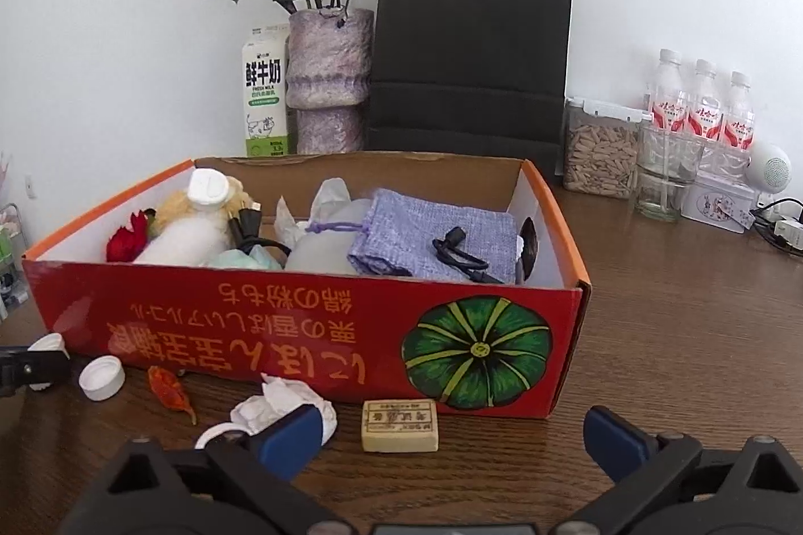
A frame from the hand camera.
Sliding the purple vase at pixel (330,81) over to the beige wrapped block at pixel (399,426) would move it in the image in this vertical direction: down.
Pushing the seed jar at pixel (600,152) to the box at pixel (284,308) moves it, in depth from the camera, closer
the seed jar at pixel (600,152) is the destination; in depth from the camera, the dried red pod at pixel (168,388) goes farther
